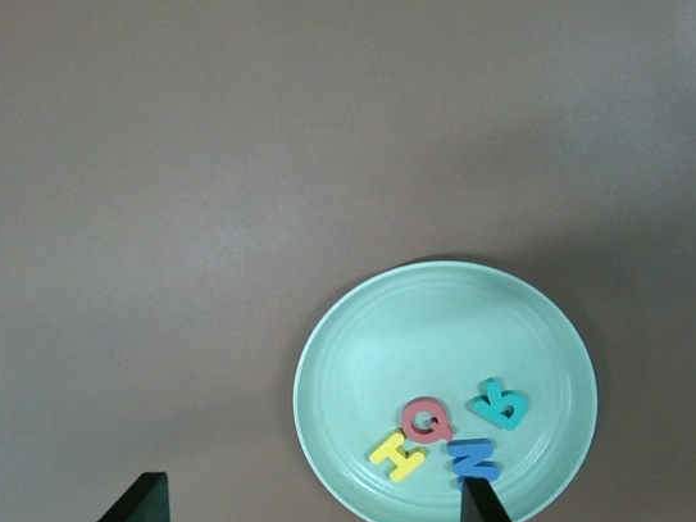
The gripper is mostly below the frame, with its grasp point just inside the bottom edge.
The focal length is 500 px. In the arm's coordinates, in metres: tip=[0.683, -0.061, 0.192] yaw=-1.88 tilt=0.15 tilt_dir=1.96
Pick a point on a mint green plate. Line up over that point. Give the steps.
Mint green plate: pixel (433, 327)
Spot straight below the gripper: (363, 352)
Offset right in the picture ≈ 0.049 m
Offset up in the picture ≈ 0.019 m
Picture right, in the arm's axes = (cos(yaw), sin(yaw)) = (cos(-1.88), sin(-1.88)) = (-0.304, -0.953)
Picture up, in the arm's axes = (-sin(yaw), cos(yaw)) = (0.953, -0.304)
Move = offset right × picture right + offset up × picture up = 0.049 × (-0.304, -0.953) + 0.019 × (0.953, -0.304) = (0.003, -0.052) m
Target = tip + move = (0.683, -0.061) + (0.003, -0.052) = (0.686, -0.113) m
Length of the move = √(0.003² + (-0.052)²) = 0.052 m
Lined up before the move (within 0.02 m)? 0.052 ≥ 0.02, so no
